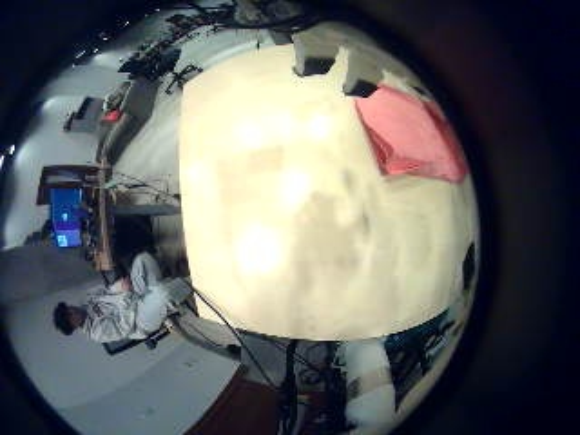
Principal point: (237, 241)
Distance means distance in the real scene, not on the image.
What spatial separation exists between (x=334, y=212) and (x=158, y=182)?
195.4 centimetres

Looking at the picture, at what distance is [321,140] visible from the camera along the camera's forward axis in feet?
0.538

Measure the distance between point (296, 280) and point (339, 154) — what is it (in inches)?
8.68

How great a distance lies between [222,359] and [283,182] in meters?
1.794

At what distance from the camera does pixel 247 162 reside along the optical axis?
228 millimetres

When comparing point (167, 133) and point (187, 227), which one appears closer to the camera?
point (187, 227)

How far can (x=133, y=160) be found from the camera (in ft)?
6.255

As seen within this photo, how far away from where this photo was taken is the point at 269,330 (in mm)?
255

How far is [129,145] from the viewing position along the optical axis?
200.7 cm

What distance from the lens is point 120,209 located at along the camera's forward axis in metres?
0.752

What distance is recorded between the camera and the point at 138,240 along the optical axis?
5.133 feet

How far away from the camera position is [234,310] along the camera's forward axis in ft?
0.945

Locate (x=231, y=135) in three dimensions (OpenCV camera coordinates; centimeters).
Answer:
(-1.2, -21.8, 23.3)

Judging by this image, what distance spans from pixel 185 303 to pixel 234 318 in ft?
4.564

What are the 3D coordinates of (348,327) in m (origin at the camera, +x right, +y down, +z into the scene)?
(0.209, 0.161, 0.178)

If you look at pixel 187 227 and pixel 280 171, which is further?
pixel 187 227

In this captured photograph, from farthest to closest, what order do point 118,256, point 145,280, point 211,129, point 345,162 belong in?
point 118,256
point 145,280
point 211,129
point 345,162

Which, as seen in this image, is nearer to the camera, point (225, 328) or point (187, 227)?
point (187, 227)

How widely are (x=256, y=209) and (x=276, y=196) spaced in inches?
1.61

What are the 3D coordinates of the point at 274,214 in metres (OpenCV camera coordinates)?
(0.063, -0.045, 0.221)

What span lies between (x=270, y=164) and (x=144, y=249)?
1915 mm

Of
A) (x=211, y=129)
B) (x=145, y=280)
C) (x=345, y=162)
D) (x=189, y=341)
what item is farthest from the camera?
(x=189, y=341)

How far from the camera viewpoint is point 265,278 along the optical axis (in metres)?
0.244
